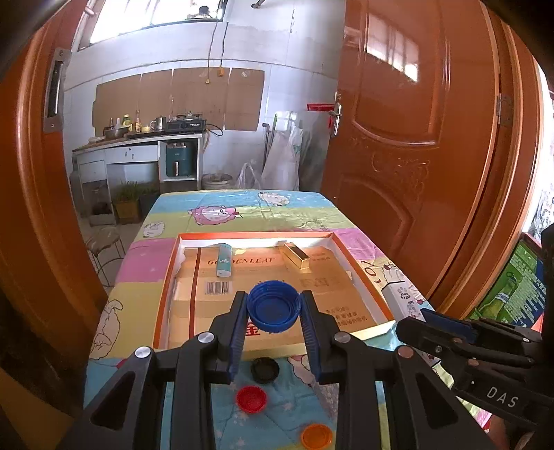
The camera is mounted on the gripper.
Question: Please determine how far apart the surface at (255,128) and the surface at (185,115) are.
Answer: About 76 centimeters

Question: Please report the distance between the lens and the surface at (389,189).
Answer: About 69 centimeters

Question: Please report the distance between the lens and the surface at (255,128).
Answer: About 189 centimeters

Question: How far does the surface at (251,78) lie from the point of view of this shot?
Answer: About 159 centimeters

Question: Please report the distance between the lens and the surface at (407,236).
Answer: About 63 centimeters

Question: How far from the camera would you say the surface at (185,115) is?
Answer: About 134 centimeters

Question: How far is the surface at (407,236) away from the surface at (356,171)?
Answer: About 39 centimeters

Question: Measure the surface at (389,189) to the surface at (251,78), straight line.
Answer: About 177 centimeters

